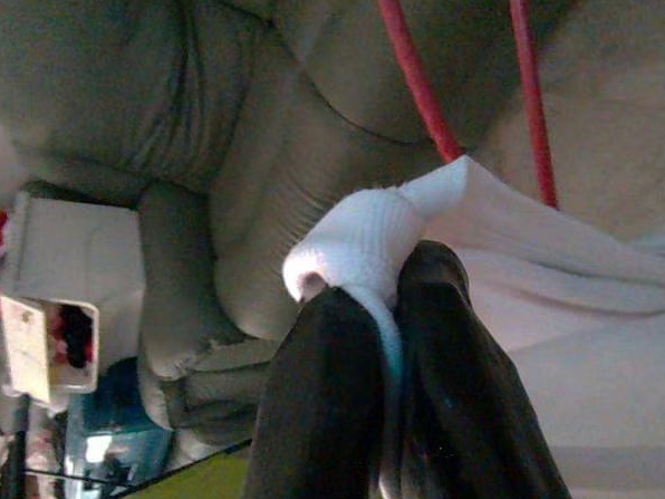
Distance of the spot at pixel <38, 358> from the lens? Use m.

1.02 m

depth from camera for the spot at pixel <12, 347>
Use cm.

102 cm

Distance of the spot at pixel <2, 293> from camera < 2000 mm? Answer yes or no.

yes

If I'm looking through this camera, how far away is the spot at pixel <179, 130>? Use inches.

44 in

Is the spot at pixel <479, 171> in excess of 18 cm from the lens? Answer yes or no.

no

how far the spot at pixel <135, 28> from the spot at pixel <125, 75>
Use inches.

4 in

